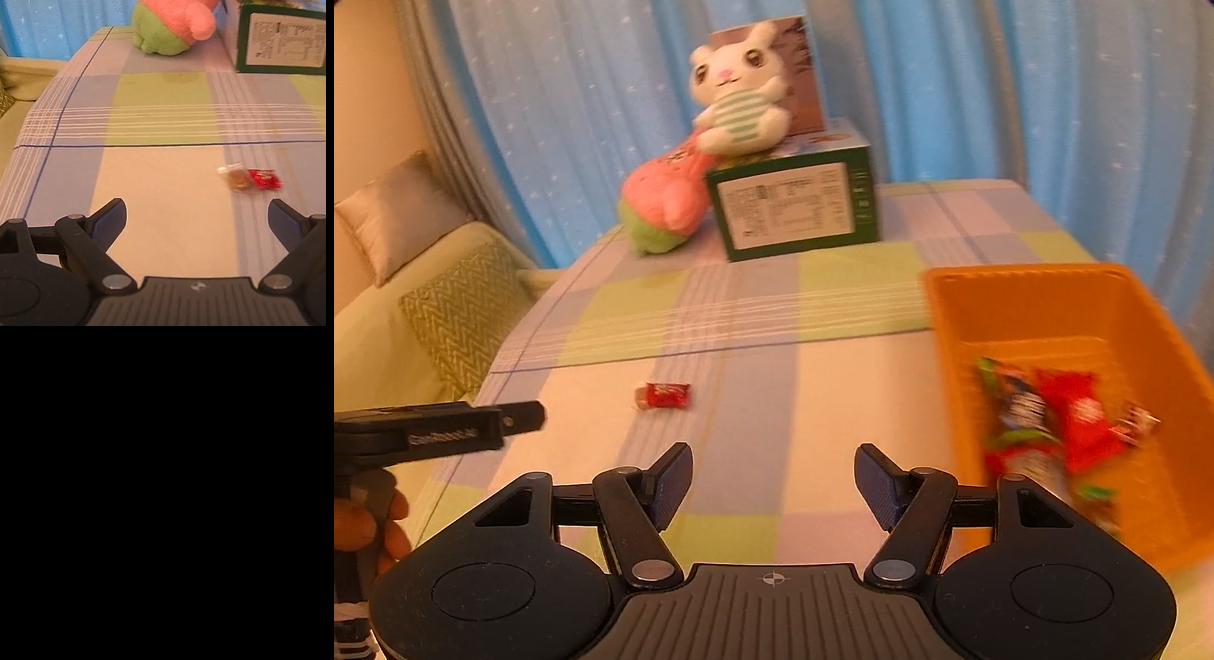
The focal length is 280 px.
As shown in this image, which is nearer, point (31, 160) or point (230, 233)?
point (230, 233)

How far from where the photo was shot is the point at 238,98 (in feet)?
1.290

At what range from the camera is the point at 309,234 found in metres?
0.081

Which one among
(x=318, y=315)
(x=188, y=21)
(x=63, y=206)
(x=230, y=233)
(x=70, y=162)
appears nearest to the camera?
(x=318, y=315)

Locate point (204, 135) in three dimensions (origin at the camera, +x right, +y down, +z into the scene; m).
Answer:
(0.053, -0.034, 0.345)

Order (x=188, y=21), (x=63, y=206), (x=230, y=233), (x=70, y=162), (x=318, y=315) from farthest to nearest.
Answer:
(x=188, y=21) → (x=70, y=162) → (x=63, y=206) → (x=230, y=233) → (x=318, y=315)

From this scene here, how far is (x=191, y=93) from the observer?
1.338 feet

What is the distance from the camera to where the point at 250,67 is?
0.436 metres

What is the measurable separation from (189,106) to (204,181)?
0.134 m

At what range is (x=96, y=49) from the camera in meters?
0.547

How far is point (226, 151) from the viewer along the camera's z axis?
1.064 feet

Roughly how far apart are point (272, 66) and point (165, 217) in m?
0.330

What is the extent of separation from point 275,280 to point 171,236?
0.201m

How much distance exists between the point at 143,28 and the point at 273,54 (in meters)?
0.240

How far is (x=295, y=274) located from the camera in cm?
6.2

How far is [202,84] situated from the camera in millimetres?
424

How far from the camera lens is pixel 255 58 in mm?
425

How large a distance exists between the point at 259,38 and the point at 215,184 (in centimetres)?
26.7

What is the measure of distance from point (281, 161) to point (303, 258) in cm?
26.3

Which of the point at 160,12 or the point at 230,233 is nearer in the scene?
the point at 230,233

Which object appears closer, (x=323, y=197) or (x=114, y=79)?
(x=323, y=197)

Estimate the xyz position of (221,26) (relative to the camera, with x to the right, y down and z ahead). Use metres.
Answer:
(0.120, -0.293, 0.531)

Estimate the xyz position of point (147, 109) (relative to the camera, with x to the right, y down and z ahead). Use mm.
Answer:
(-22, -75, 388)
